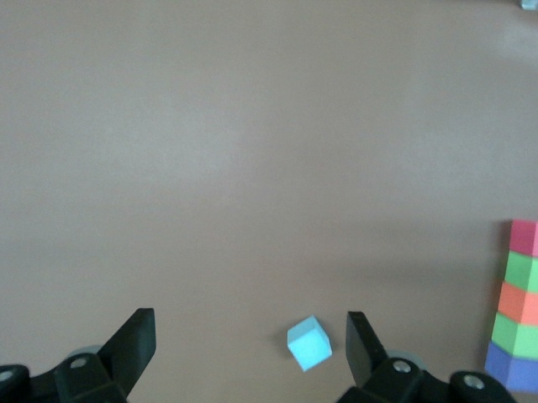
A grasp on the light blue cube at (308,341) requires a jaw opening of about 0.071 meters.
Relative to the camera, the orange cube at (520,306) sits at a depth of 0.576 meters.
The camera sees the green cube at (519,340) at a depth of 0.577 meters.
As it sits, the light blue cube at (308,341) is 0.061 meters tall.
